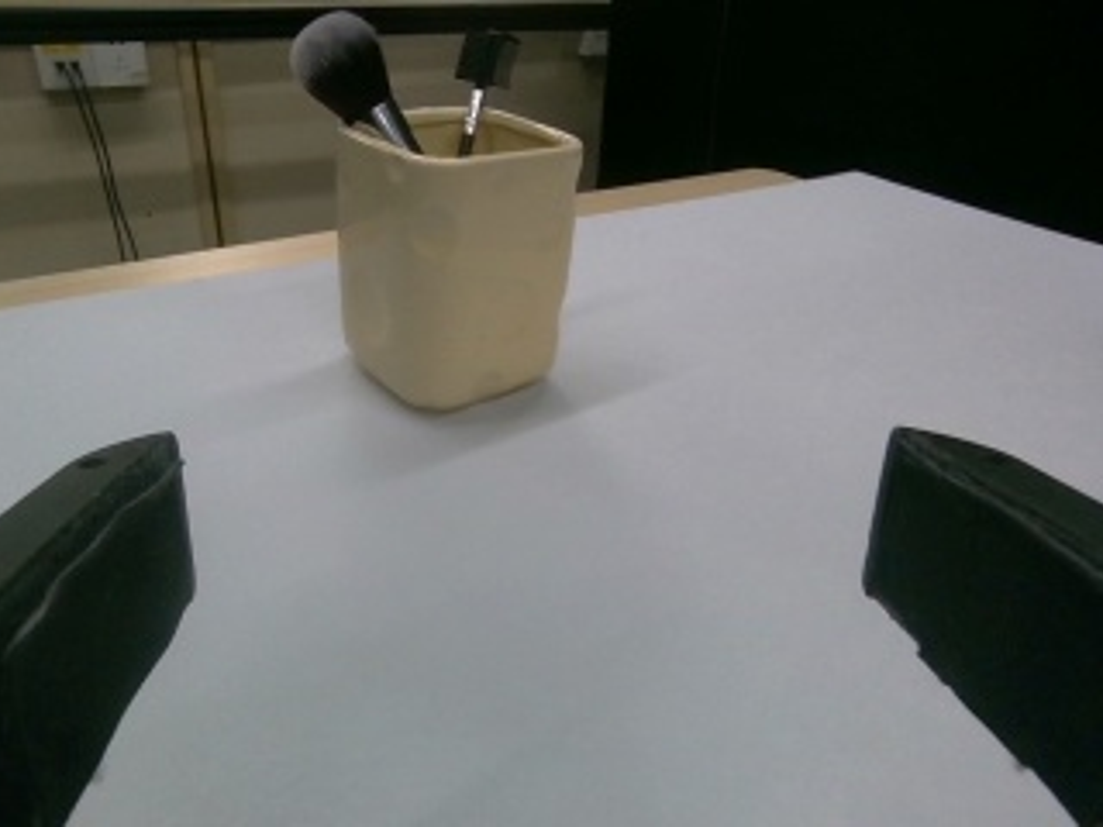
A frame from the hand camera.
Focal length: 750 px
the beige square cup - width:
9.7 cm
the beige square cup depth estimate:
27.0 cm
